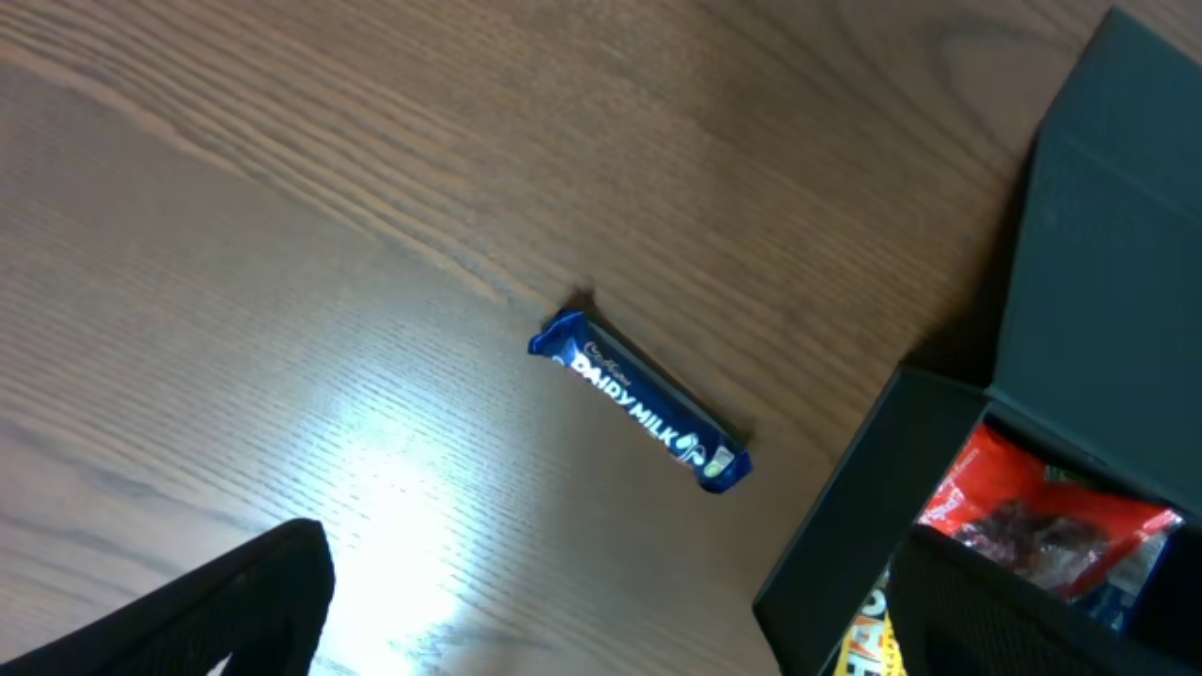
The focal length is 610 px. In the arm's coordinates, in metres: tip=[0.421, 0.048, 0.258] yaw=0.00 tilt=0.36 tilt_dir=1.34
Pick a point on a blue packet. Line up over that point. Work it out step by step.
Blue packet: pixel (573, 340)
Where the gripper would land: (566, 355)
Error right in the picture ~ 0.004 m
Error up in the picture ~ 0.008 m
Picture right, in the arm's axes = (cos(yaw), sin(yaw)) = (cos(0.00), sin(0.00)) = (1.000, 0.000)
Picture up, in the arm's axes = (-sin(yaw), cos(yaw)) = (0.000, 1.000)
Move = error right * picture right + error up * picture up = 0.004 * (1.000, 0.000) + 0.008 * (0.000, 1.000) = (0.004, 0.008) m
Goal = tip + move = (0.421, 0.048) + (0.004, 0.008) = (0.425, 0.056) m
Distance to move = sqrt(0.004**2 + 0.008**2) = 0.009 m
Lined up before the move (within 0.02 m)? 0.009 < 0.02, so yes
